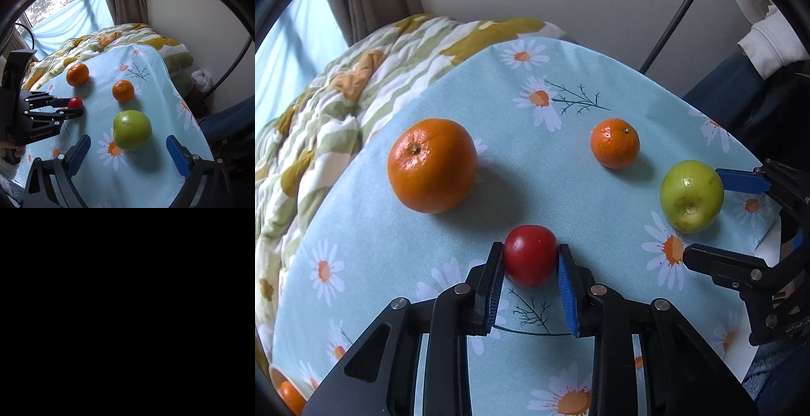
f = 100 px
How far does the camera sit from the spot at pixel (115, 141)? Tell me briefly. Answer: Around 115 mm.
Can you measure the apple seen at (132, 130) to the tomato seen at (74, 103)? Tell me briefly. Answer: Somewhere around 124 mm.
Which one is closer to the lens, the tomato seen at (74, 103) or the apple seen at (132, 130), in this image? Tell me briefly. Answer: Closer: the apple
